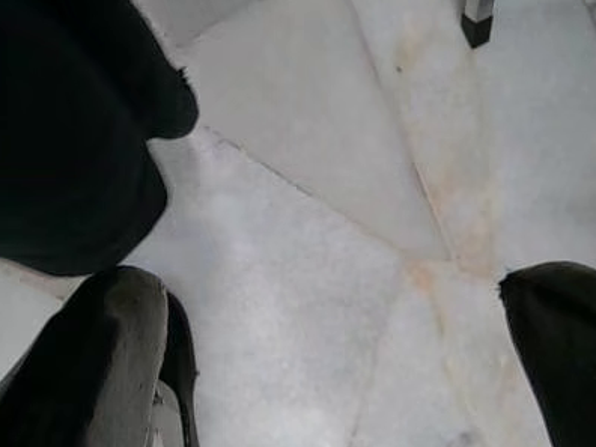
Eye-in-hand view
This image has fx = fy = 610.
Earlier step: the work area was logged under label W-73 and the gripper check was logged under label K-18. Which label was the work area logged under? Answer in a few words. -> Label W-73
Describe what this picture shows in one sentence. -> A pale floor with seams and orange-brown stains is seen from above, with dark objects at the left and right edges and a metal leg with a black tip at the top right.
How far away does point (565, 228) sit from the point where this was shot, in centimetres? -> about 65.9 cm
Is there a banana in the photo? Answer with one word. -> No
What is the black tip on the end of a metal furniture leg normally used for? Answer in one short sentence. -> It protects the floor from scratches and helps keep the leg from slipping.
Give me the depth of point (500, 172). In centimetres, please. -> about 65.6 cm
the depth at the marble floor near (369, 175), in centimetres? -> about 63.2 cm
